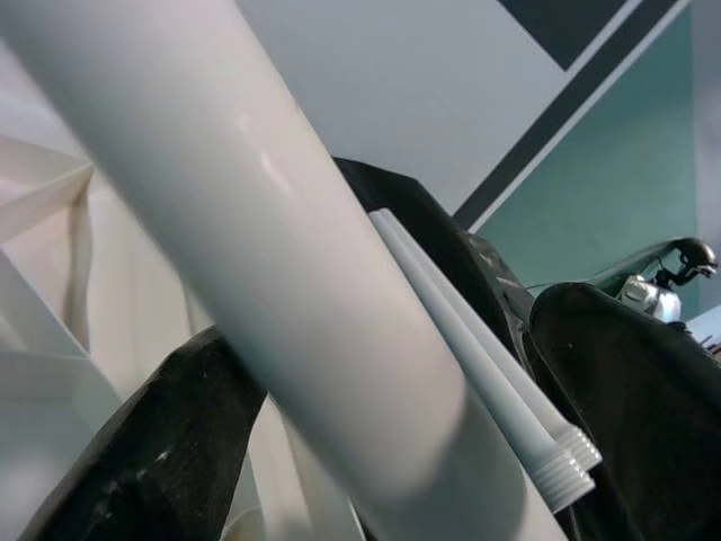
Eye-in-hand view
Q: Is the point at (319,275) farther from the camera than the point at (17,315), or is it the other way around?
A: The farther one is the point at (17,315).
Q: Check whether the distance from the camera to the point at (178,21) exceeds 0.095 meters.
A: No
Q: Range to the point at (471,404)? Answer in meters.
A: Approximately 0.078 meters.
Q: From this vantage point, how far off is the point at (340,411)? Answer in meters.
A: Roughly 0.071 meters.
